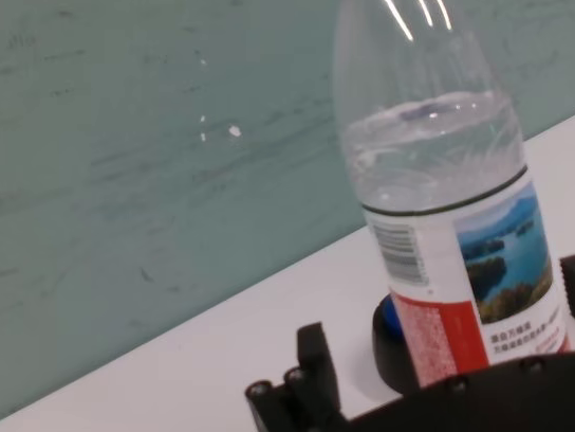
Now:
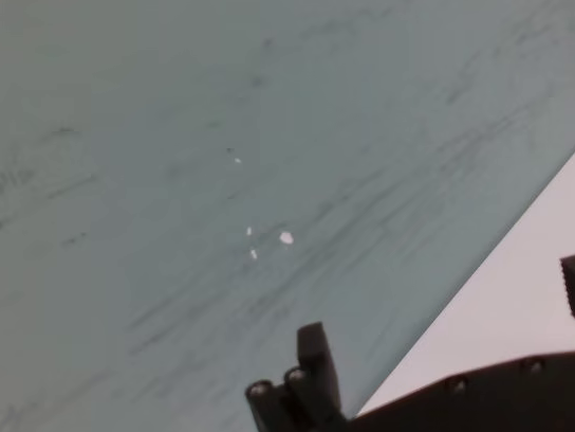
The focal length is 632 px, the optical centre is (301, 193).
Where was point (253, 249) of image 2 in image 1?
[203, 133]
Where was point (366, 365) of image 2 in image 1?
[287, 246]
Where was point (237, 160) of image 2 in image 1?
[202, 61]
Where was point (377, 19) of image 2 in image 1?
out of view
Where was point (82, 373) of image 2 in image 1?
[50, 185]
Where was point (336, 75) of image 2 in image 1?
[312, 8]
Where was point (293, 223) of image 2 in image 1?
[243, 121]
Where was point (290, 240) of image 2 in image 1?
[237, 134]
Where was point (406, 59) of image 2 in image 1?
hidden
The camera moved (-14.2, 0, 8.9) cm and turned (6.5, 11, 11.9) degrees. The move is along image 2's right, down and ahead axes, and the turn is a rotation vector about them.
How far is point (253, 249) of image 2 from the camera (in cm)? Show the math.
Same point in image 1: (203, 133)
Lens distortion: small
With the camera's turn undone = (203, 133) rotated by (-6.5, -11, -11.9) degrees = (71, 239)
Shift in x = 71 - 253 = -182 px
Pixels from centre = 71 - 301 = -230 px
Depth = (focal length * move right - pixels from centre * move ahead) / shift = (632 * (-14.2) - (-230) * 8.9) / (-182) = (-8974.4 - (-2047)) / (-182) = -6927.4 / (-182) = 38.1 cm
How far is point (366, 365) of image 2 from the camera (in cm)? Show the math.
Same point in image 1: (287, 246)
Lens distortion: small
With the camera's turn undone = (287, 246) rotated by (-6.5, -11, -11.9) degrees = (183, 336)
Shift in x = 183 - 366 = -183 px
Pixels from centre = 183 - 301 = -118 px
Depth = (focal length * move right - pixels from centre * move ahead) / shift = (632 * (-14.2) - (-118) * 8.9) / (-183) = (-8974.4 - (-1050.2)) / (-183) = -7924.2 / (-183) = 43.3 cm
